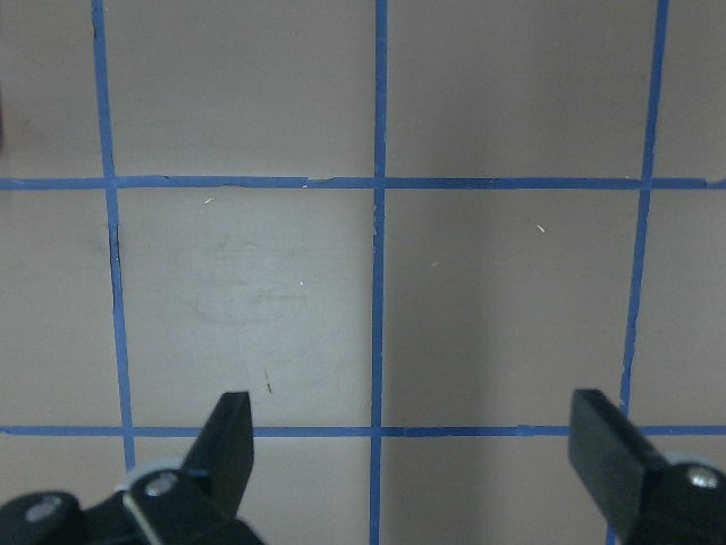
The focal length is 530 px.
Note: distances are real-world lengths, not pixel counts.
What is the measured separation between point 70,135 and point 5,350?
214 mm

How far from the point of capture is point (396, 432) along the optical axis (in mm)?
519

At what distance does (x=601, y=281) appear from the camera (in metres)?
0.493

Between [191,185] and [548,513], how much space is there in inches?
18.62

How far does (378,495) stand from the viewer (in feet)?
1.742

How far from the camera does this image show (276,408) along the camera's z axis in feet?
1.686

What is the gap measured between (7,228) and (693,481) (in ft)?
1.813

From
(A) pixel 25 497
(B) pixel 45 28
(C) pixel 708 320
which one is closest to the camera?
(A) pixel 25 497

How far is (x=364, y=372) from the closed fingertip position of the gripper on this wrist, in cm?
35.4

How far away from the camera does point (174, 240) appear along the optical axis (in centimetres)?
48.4

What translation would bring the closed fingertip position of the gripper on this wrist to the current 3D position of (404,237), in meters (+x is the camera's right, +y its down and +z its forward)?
(0.018, -0.069, 0.326)

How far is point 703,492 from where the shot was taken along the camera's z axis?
93 millimetres

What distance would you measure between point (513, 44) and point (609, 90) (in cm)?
9.4

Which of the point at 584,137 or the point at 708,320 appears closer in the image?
the point at 584,137

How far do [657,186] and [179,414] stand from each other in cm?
49.5

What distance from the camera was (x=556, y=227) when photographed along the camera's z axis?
1.587 feet

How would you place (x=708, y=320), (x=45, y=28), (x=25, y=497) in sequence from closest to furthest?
(x=25, y=497), (x=45, y=28), (x=708, y=320)

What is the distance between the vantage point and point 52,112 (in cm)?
46.2

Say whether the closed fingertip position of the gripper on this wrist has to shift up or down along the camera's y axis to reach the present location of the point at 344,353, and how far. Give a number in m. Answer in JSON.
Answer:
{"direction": "down", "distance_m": 0.040}

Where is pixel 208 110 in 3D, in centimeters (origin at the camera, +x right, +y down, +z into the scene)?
(-14.3, -14.0, 46.3)

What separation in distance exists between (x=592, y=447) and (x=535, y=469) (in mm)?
442

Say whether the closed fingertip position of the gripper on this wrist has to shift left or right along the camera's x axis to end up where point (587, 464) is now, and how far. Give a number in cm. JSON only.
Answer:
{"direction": "right", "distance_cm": 4.2}

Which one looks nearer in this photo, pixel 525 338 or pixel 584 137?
pixel 584 137

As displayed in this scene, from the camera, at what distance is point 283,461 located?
0.524m

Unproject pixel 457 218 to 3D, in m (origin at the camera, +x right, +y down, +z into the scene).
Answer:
(0.078, -0.047, 0.482)

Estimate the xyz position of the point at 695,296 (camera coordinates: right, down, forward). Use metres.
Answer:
(0.304, 0.025, 0.497)
